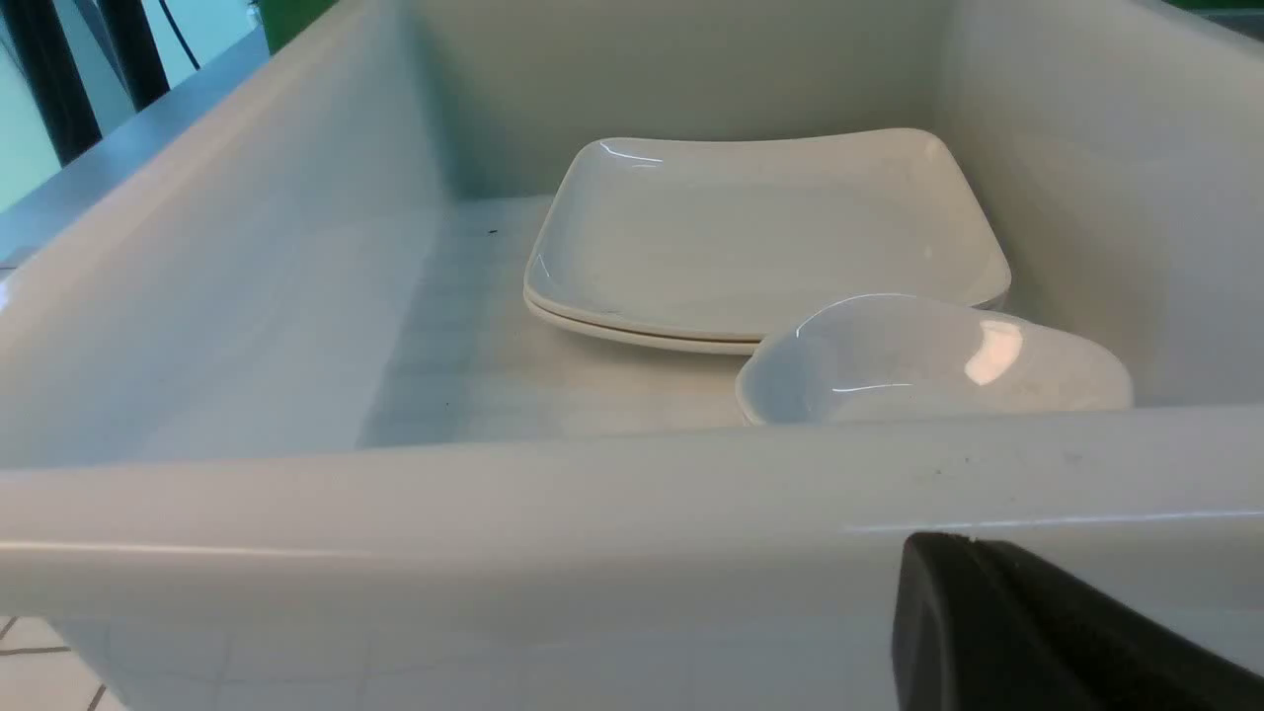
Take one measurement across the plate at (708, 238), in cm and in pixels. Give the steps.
True size ≈ 22.9 cm
Edge pixels: (537, 244), (991, 230)
Size in the image = √((991 − 537)² + (244 − 230)²) = 454 px
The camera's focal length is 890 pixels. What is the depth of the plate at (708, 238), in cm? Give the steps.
Distance from the camera = focal length × true size / size in the image = 890 × 22.9 / 454 = 44.9 cm
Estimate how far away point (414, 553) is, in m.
0.139
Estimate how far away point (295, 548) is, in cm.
13.9
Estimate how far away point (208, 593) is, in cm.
14.2
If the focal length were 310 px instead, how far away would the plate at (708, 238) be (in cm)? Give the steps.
Distance from the camera = focal length × true size / size in the image = 310 × 22.9 / 454 = 15.6 cm
